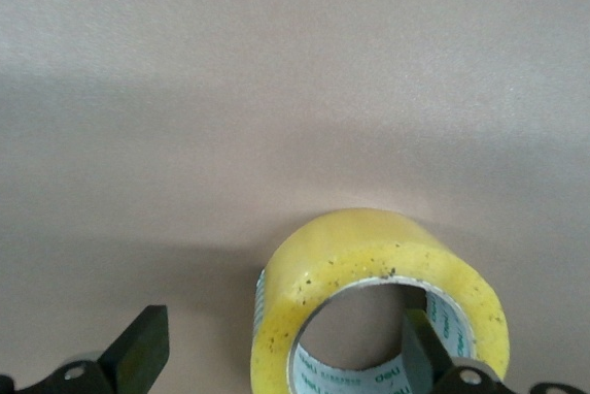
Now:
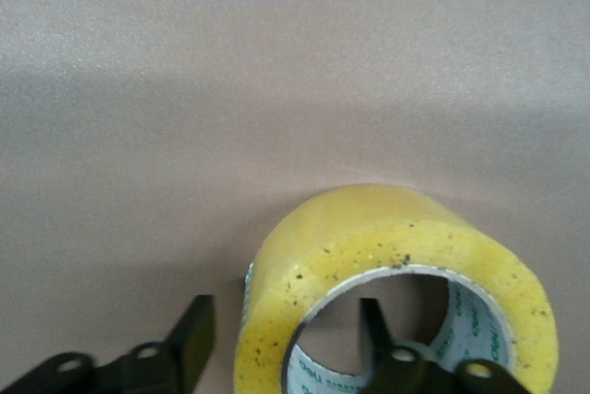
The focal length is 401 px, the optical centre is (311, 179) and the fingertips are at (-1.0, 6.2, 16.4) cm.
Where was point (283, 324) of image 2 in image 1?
[293, 319]
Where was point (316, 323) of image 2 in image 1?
[314, 323]
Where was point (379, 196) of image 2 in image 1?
[373, 220]
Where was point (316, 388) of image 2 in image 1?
[313, 377]
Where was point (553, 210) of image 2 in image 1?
[515, 237]
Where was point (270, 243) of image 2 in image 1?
[281, 254]
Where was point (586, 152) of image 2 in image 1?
[545, 189]
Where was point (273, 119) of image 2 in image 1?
[278, 139]
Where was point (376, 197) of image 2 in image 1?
[370, 221]
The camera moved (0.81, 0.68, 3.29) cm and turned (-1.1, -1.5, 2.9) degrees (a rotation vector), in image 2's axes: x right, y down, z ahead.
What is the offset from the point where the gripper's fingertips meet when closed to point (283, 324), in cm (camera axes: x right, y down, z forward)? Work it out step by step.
Match in image 1: (293, 319)
Lens distortion: small
With the camera's turn undone = (293, 319) rotated by (1.1, 1.5, -2.9) degrees = (310, 311)
Disparity in x = 310 - 283 = 27 px
Pixels from centre = 310 - 311 = -1 px
Depth = (focal length × move right - pixels from centre × move ahead) / disparity = (401 × 0.81 - (-1) × 3.29) / 27 = (324.81 - (-3.29)) / 27 = 328.1 / 27 = 12.2 cm
Right of the camera = (x - centre x) × depth / focal length = (283 - 311) × 12.2 / 401 = -0.9 cm
Down from the camera = (y - centre y) × depth / focal length = (324 - 179) × 12.2 / 401 = 4.4 cm
Offset = (right, down, depth) - fingertips = (-0.9, 4.4, 12.2) - (-1.0, 6.2, 16.4) = (0.1, -1.8, -4.2) cm
Between the fingers? no
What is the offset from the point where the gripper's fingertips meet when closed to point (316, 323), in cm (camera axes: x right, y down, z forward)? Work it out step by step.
Match in image 1: (314, 323)
Lens distortion: small
With the camera's turn undone = (314, 323) rotated by (1.1, 1.5, -2.9) degrees = (331, 314)
Disparity in x = 331 - 316 = 15 px
Pixels from centre = 331 - 311 = 20 px
Depth = (focal length × move right - pixels from centre × move ahead) / disparity = (401 × 0.81 - 20 × 3.29) / 15 = (324.81 - 65.8) / 15 = 259.01 / 15 = 17.3 cm
Right of the camera = (x - centre x) × depth / focal length = (316 - 311) × 17.3 / 401 = 0.2 cm
Down from the camera = (y - centre y) × depth / focal length = (323 - 179) × 17.3 / 401 = 6.2 cm
Offset = (right, down, depth) - fingertips = (0.2, 6.2, 17.3) - (-1.0, 6.2, 16.4) = (1.2, 0.0, 0.9) cm
Between the fingers? maybe
